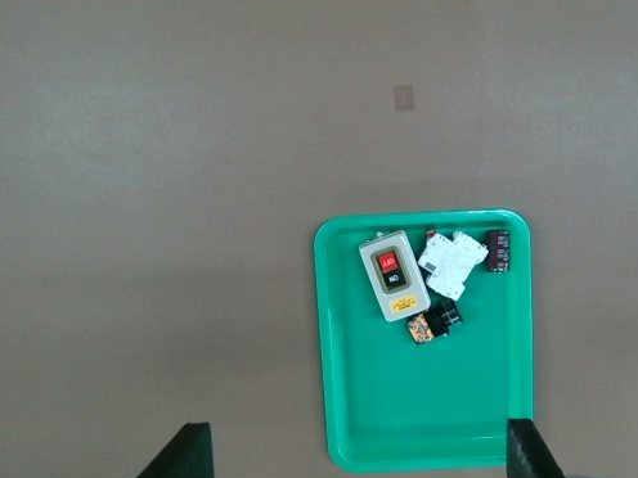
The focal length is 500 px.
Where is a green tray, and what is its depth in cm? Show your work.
Pixel: (408, 406)
Endpoints: (420, 213), (433, 468)
Span in the image = sqrt((433 - 420)^2 + (468 - 213)^2) = 255 px
Physical span: about 32.7 cm
Distance from the camera = focal length * physical span / span in the image = 500 * 32.7 / 255 = 64.1 cm
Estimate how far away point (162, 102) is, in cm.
60.8
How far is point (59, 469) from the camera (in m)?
0.668
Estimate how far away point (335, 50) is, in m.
0.602
